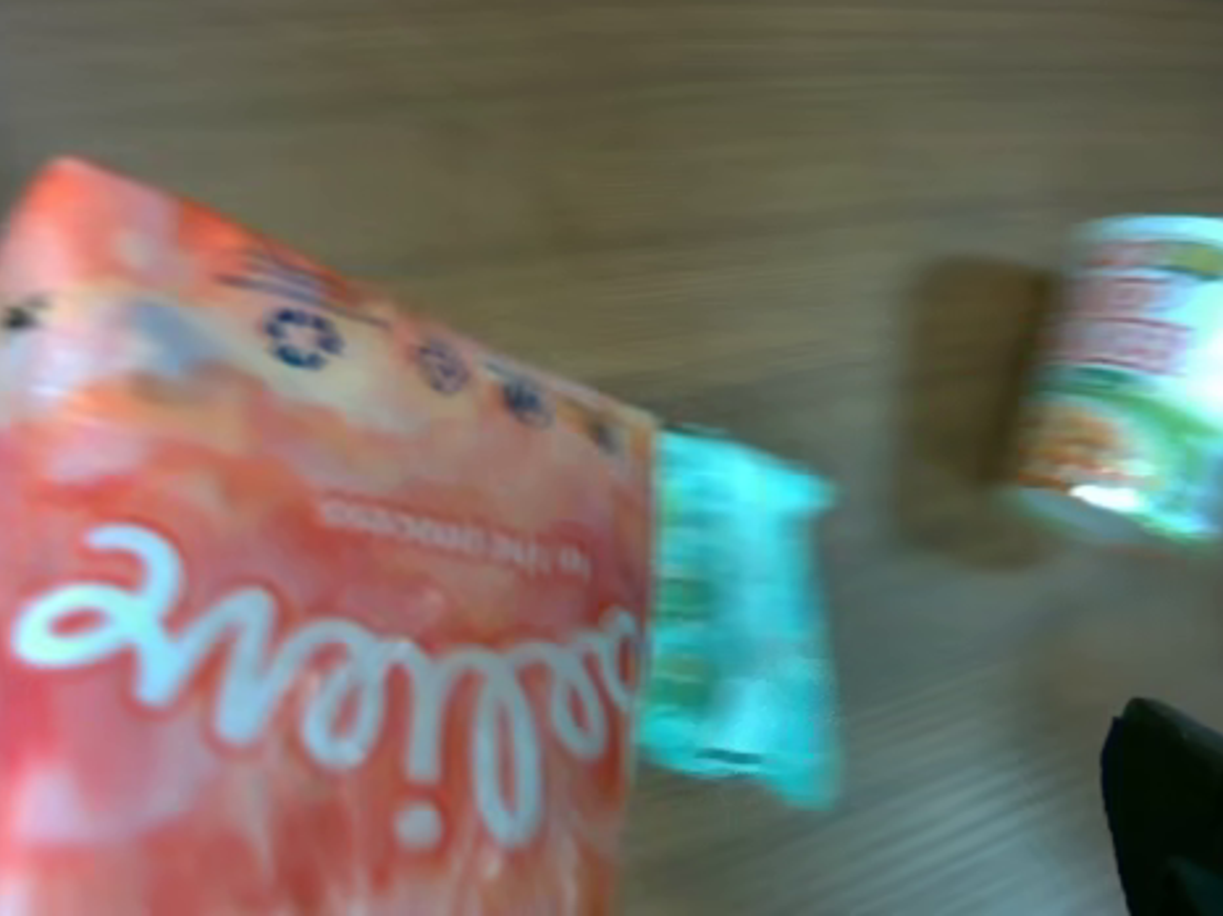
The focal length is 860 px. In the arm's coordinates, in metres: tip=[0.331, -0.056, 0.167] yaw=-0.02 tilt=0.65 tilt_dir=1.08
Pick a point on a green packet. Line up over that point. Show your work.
Green packet: pixel (738, 707)
Spot straight below the gripper: (485, 615)
Gap right in the image ≈ 0.067 m
Gap up in the image ≈ -0.024 m
Image right, in the arm's axes = (cos(yaw), sin(yaw)) = (cos(-0.02), sin(-0.02)) = (1.000, -0.020)
Image up, in the arm's axes = (-sin(yaw), cos(yaw)) = (0.020, 1.000)
Move = gap right × image right + gap up × image up = 0.067 × (1.000, -0.020) + (-0.024) × (0.020, 1.000) = (0.067, -0.025) m
Goal = tip + move = (0.331, -0.056) + (0.067, -0.025) = (0.398, -0.081) m
Distance to move = √(0.067² + (-0.025)²) = 0.072 m
Lined up already (within 0.02 m)? 0.072 ≥ 0.02, so no
